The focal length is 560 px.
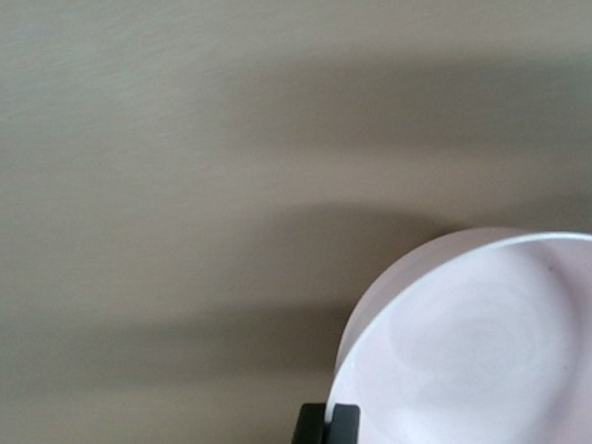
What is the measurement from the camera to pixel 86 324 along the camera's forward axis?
0.736ft

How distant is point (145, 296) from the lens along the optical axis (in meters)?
0.221

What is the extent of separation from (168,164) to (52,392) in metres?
0.105

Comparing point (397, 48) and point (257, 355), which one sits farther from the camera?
point (257, 355)

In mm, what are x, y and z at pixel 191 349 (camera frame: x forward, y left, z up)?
(225, 41, -51)

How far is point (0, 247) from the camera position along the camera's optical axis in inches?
8.60

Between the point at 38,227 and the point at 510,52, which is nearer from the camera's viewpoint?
the point at 510,52

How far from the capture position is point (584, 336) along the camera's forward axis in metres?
0.179

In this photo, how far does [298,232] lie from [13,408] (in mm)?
136

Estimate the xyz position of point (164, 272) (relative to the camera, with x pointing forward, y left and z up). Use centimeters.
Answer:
(21.8, 4.9, -1.9)

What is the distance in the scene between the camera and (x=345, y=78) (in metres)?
0.200

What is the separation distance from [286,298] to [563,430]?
0.113 meters

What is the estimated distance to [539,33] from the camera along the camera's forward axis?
0.194m

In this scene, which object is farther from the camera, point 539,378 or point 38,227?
point 38,227

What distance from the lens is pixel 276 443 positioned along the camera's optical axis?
23.4 centimetres

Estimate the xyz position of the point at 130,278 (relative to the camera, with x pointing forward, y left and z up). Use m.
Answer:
(0.220, 0.062, -0.022)

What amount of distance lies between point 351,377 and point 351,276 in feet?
0.144

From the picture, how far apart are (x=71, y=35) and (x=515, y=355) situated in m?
0.188

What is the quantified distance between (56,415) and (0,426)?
0.075 ft

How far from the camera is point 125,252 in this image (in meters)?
0.217

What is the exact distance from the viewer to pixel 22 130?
0.208m
